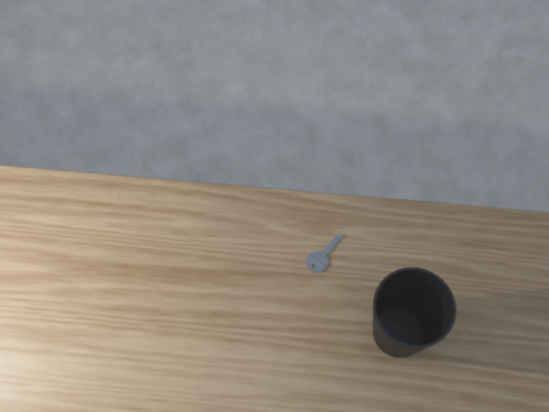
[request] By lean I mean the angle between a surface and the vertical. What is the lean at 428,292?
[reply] About 7 deg.
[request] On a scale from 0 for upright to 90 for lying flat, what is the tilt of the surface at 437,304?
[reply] About 7 deg.
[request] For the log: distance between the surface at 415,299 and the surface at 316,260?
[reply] About 12.7 centimetres.
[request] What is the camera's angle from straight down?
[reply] About 22 deg.
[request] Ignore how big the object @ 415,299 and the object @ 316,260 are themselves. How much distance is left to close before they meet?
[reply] About 8.1 centimetres.
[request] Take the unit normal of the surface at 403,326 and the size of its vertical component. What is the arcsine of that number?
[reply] About 90 deg.
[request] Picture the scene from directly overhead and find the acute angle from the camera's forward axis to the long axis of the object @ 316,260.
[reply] About 41 deg.
